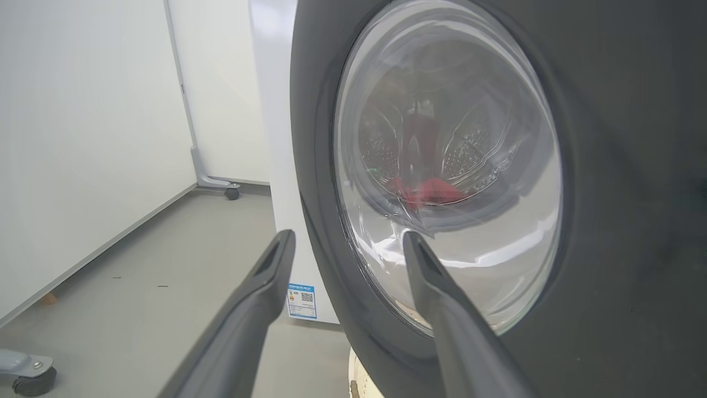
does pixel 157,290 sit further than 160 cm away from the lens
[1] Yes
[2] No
[2]
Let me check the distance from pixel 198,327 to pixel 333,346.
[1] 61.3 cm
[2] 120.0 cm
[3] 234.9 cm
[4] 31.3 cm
[4]
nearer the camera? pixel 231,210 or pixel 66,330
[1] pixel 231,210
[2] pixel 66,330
[2]
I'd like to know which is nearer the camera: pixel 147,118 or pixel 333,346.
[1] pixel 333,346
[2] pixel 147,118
[1]
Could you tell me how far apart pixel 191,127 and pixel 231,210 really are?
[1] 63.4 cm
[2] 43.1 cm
[2]
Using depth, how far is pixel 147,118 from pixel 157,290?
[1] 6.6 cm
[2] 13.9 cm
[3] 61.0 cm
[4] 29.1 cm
[3]
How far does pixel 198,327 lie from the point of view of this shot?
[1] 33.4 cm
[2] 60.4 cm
[2]
